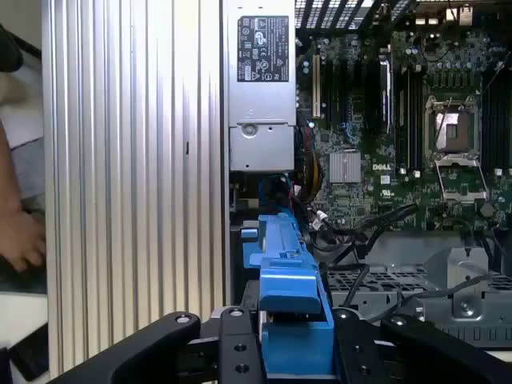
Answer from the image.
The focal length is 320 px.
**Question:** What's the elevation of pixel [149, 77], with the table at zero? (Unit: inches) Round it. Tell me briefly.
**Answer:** Relative to the table, the height of pixel [149, 77] is 0 inches.

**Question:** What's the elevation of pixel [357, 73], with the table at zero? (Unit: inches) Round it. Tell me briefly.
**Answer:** Relative to the table, the height of pixel [357, 73] is 1 inch.

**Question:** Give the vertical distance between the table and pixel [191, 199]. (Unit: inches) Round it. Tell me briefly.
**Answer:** Measured up from the table, pixel [191, 199] is at 0 inches.

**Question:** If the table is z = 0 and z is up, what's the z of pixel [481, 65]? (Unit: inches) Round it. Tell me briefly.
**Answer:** Pixel [481, 65] is 1 inch above the table.

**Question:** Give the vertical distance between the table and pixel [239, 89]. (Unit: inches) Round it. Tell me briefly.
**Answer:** Relative to the table, the height of pixel [239, 89] is 7 inches.

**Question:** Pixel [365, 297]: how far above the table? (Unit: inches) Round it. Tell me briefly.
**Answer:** Measured up from the table, pixel [365, 297] is at 4 inches.

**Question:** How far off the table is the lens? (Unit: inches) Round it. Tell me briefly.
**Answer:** The camera is 19 inches above the table.

